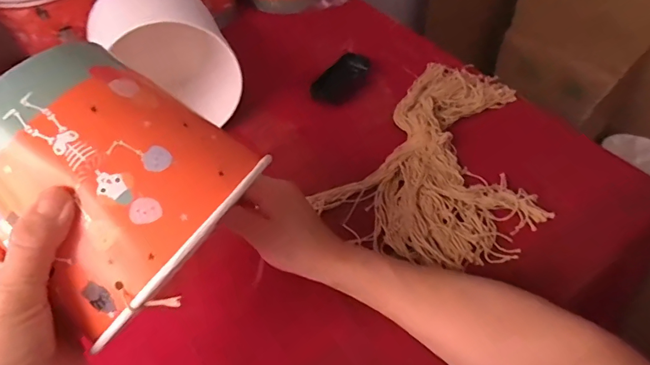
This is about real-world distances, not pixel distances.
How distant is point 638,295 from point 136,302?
87.7 centimetres

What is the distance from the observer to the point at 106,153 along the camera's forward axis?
0.762 feet

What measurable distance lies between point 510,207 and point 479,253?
7.3 cm

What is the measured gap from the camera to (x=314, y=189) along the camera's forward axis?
60.5 cm

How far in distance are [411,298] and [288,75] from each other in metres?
0.40

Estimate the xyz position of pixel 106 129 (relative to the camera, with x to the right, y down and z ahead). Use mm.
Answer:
(-121, -29, 237)

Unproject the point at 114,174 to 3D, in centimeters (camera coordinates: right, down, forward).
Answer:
(-11.3, -0.4, 23.0)

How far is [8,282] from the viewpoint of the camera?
0.21 meters

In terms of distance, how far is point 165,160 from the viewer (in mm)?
243

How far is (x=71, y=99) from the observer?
0.777ft

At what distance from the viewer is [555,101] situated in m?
1.27

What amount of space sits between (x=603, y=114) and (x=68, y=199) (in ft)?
4.48

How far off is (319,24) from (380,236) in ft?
1.44

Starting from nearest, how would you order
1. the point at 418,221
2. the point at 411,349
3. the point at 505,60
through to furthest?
1. the point at 411,349
2. the point at 418,221
3. the point at 505,60

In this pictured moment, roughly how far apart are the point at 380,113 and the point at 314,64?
0.14m

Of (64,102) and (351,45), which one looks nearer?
(64,102)

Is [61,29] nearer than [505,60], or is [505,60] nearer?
[61,29]

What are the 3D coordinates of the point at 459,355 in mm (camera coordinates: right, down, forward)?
(108, 138, 344)

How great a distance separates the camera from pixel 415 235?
1.441ft

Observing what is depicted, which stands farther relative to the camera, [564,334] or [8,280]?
[564,334]

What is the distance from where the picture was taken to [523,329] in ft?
1.07

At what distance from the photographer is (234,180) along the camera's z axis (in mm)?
257

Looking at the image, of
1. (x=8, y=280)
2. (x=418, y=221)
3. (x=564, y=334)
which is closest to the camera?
(x=8, y=280)
